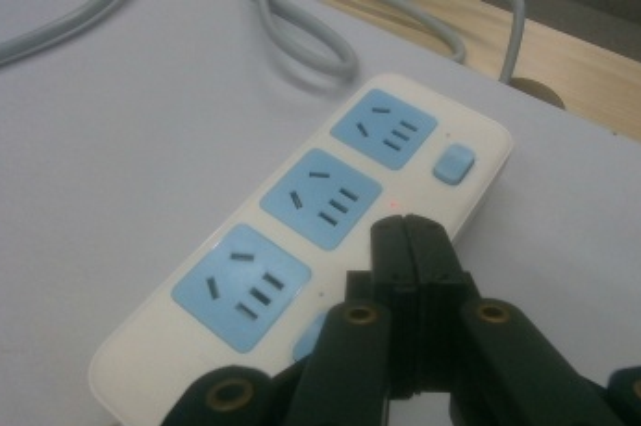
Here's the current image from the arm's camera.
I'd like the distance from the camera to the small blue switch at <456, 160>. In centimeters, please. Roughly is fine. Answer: The small blue switch at <456, 160> sits about 16cm away.
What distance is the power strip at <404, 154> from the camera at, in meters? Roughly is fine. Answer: That's 0.16m.
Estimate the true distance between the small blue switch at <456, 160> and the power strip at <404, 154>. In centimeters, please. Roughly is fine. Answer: 2cm
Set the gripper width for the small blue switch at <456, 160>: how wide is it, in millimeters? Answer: About 12mm.
